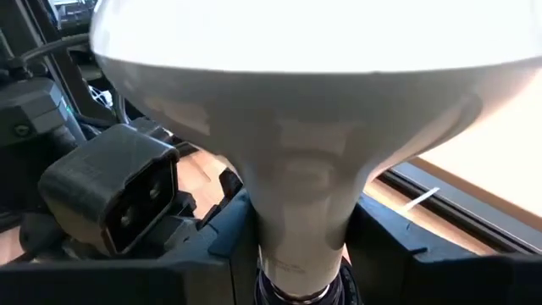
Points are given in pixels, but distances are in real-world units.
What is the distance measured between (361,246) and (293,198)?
29 millimetres

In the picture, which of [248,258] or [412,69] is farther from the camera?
[248,258]

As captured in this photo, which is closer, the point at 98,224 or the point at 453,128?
the point at 453,128

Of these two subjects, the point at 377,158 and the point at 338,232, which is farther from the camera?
the point at 338,232

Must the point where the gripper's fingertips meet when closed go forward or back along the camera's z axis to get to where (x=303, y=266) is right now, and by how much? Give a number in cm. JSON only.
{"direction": "back", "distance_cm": 2.3}

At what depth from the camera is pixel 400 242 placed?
0.063 metres

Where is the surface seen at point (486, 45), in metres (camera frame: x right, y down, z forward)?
(0.037, -0.019, 0.048)

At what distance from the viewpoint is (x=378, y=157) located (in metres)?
0.060

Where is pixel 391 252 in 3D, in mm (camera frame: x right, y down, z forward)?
(27, 23, 64)

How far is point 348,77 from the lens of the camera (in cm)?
4.5

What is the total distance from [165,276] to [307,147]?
34 millimetres

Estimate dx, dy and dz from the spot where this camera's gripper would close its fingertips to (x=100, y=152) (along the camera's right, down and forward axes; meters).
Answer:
(-0.096, -0.019, 0.024)

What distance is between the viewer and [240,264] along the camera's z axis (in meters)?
0.066

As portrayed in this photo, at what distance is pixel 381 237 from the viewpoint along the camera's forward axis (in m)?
0.069

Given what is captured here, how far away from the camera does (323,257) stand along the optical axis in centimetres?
8.6

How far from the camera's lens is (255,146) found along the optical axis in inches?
2.31

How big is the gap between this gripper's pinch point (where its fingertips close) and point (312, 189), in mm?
44

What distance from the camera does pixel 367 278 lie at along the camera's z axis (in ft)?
0.256

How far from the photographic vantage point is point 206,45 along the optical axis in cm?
4.8

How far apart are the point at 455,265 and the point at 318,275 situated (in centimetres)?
5.2

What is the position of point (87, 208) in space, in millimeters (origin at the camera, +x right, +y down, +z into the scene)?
(-80, 24, 116)

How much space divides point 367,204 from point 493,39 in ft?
0.175

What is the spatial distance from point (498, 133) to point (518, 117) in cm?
9.2

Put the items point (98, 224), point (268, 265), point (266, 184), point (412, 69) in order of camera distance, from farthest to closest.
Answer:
point (98, 224), point (268, 265), point (266, 184), point (412, 69)

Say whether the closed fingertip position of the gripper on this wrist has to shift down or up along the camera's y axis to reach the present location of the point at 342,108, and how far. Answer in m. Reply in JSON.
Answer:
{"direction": "up", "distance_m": 0.026}

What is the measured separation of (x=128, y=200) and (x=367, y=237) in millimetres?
106

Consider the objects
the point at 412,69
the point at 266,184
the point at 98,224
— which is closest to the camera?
the point at 412,69
